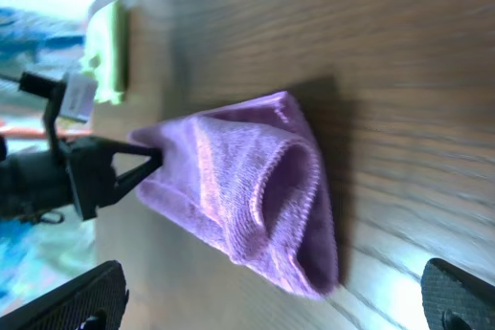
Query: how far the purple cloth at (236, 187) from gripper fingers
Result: The straight-line distance between the gripper tips and the purple cloth is 0.077 m.
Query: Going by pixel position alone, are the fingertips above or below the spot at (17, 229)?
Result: The fingertips appear below the spot at (17, 229) in the photo.
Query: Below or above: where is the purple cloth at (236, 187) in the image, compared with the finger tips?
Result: The purple cloth at (236, 187) appears above the finger tips in the image.
